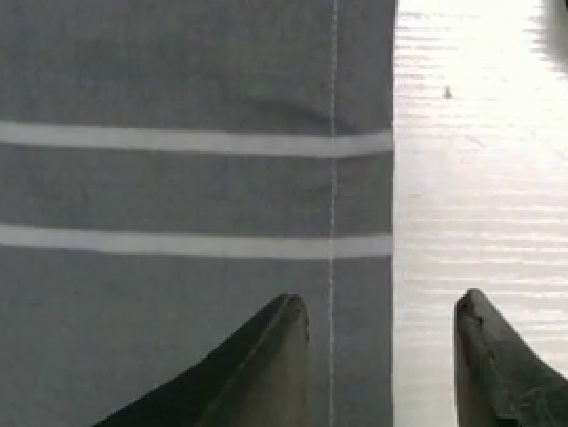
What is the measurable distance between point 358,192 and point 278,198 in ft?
0.08

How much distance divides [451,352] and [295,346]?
126mm

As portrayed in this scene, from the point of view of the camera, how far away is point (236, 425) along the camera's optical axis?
0.304 feet

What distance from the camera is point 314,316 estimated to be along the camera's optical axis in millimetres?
256

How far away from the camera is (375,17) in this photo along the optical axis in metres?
0.25

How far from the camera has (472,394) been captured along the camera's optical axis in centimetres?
11.0

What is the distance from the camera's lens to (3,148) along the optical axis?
275 mm

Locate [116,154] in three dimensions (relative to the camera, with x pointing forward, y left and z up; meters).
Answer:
(0.268, 0.051, 0.018)

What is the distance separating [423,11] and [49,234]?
136 millimetres

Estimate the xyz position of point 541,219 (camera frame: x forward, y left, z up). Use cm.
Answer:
(24.8, -7.9, -0.2)

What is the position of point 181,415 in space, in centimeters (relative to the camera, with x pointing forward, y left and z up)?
(9.2, 1.1, -2.2)

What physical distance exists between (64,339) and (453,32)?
154 millimetres

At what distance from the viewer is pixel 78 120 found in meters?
0.27

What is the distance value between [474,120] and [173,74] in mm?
94

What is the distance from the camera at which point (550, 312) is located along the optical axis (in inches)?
9.72

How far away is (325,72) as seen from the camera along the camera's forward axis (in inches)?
10.03

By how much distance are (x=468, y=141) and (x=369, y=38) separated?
0.143ft

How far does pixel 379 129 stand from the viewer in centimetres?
25.2
